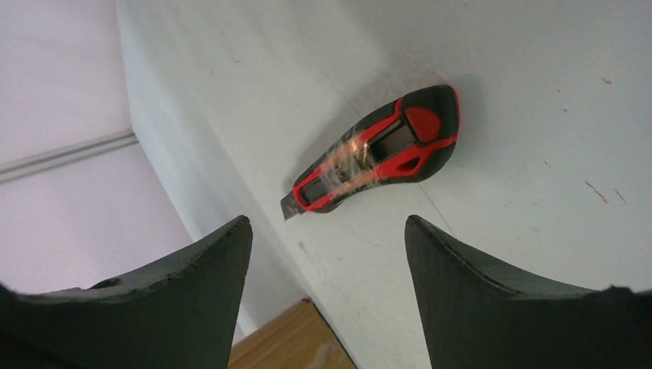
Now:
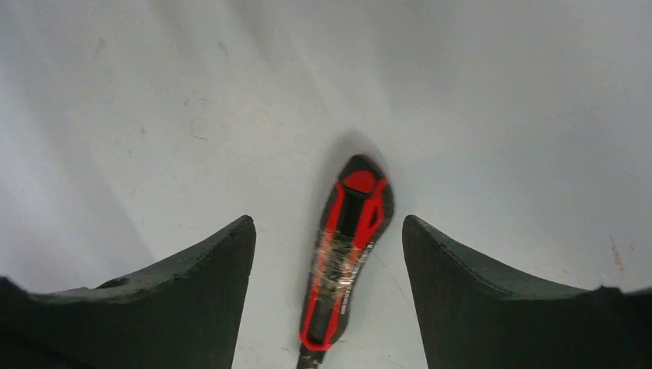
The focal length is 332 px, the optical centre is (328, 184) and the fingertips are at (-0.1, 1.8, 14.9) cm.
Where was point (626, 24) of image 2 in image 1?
out of view
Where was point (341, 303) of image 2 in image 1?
[334, 197]
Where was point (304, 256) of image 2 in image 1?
[328, 134]
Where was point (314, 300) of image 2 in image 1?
[317, 175]
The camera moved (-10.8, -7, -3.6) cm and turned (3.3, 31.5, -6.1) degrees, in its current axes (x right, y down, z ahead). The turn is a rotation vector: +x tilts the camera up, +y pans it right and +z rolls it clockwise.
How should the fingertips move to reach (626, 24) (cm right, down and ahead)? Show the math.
Match in image 1: out of view, so can't triangulate
Depth by eye: about 13.8 cm
Right of the camera = (x - centre x) * depth / focal length = (626 - 328) * 13.8 / 332 = 12.4 cm
Down from the camera = (y - centre y) * depth / focal length = (24 - 184) * 13.8 / 332 = -6.7 cm
Offset = (right, down, depth) - fingertips = (12.4, -6.7, 13.8) - (-0.1, 1.8, 14.9) = (12.5, -8.5, -1.1) cm
Is that point where the fingertips would close? no
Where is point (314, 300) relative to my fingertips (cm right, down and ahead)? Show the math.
Match in image 1: (317, 175)
Lens distortion: small
Without the rotation = (317, 175) rotated by (-3.3, -31.5, 6.1) degrees = (110, 182)
Disparity in x = 110 - 314 = -204 px
Pixels from centre = 110 - 328 = -218 px
Depth = (focal length * move right - pixels from centre * move ahead) / disparity = (332 * (-10.8) - (-218) * (-3.6)) / (-204) = (-3585.6 - 784.8) / (-204) = -4370.4 / (-204) = 21.4 cm
Right of the camera = (x - centre x) * depth / focal length = (314 - 328) * 21.4 / 332 = -0.9 cm
Down from the camera = (y - centre y) * depth / focal length = (300 - 184) * 21.4 / 332 = 7.5 cm
Offset = (right, down, depth) - fingertips = (-0.9, 7.5, 21.4) - (-0.1, 1.8, 14.9) = (-0.8, 5.7, 6.5) cm
Is that point where the fingertips would close? no
